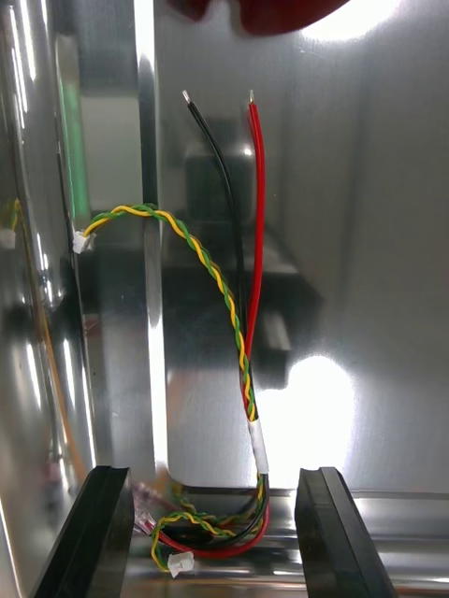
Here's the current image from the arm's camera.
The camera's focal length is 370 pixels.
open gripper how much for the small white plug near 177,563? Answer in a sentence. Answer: The small white plug near 177,563 has a width of 11 mm.
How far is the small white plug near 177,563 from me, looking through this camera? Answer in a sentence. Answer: From the lens, the small white plug near 177,563 is about 148 mm away.
